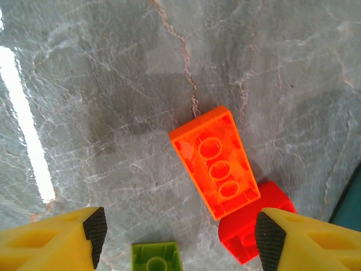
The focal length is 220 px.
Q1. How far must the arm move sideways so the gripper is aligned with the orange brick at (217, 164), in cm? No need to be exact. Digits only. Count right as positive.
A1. +2

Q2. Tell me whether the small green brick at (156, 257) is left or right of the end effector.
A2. left

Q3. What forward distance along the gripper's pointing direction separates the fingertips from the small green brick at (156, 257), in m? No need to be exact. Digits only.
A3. 0.03

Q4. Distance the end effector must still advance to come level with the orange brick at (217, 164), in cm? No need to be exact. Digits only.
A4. 3

